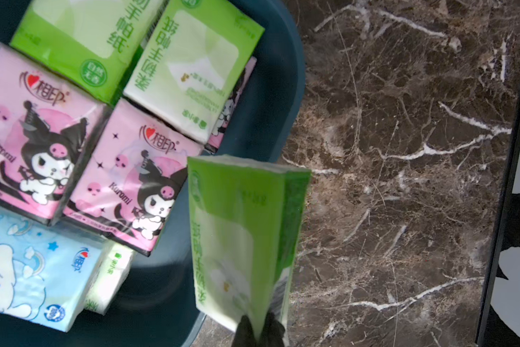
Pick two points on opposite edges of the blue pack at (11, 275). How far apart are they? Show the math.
Actual size ≈ 5.3 cm
Opposite edges: (0, 312), (28, 219)
Size in pixels = √((28 - 0)² + (312 - 219)²) = 97 px
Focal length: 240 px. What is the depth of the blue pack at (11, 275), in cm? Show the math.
Depth = focal length · actual size / size in pixels = 240 · 5.3 / 97 = 13.1 cm
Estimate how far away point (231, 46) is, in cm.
14.0
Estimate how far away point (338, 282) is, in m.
0.262
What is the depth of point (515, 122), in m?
0.292
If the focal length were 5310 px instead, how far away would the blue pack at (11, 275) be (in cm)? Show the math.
Depth = focal length · actual size / size in pixels = 5310 · 5.3 / 97 = 290.1 cm
